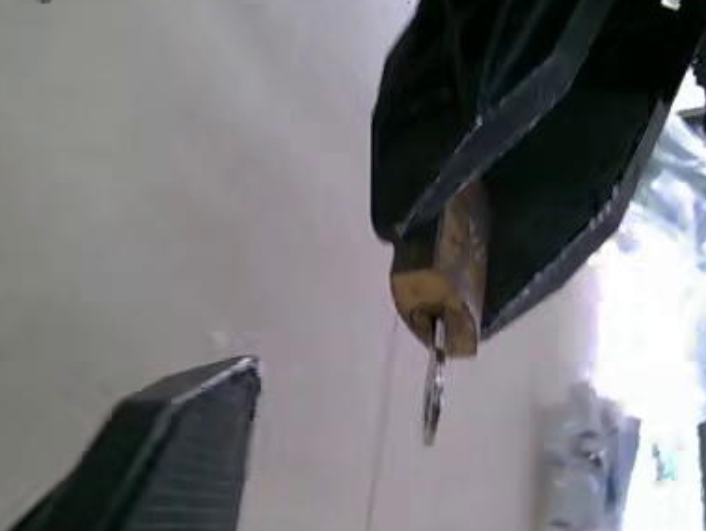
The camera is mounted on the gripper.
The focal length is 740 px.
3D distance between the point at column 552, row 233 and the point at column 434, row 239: 0.031 m.
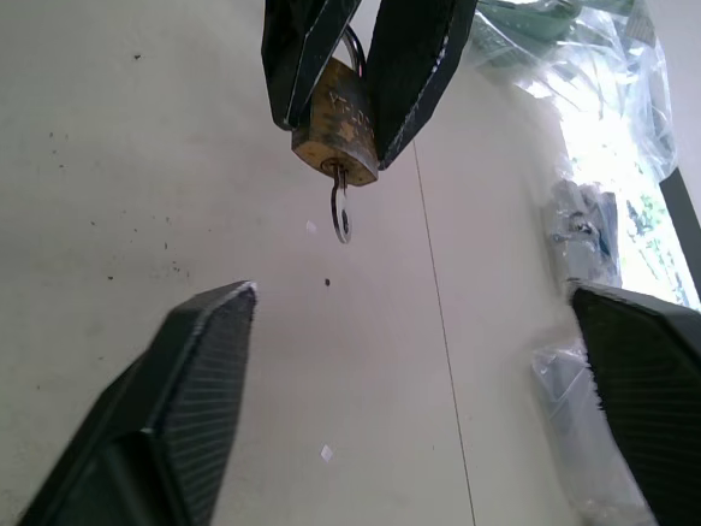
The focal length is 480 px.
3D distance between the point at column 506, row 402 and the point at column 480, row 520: 0.080 m.
